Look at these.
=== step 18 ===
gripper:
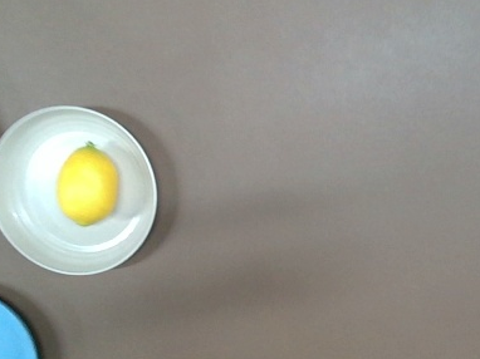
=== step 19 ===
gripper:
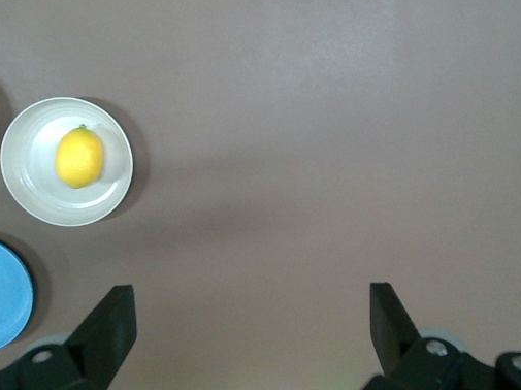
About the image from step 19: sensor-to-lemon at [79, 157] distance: 0.56 m
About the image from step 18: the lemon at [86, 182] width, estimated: 0.07 m
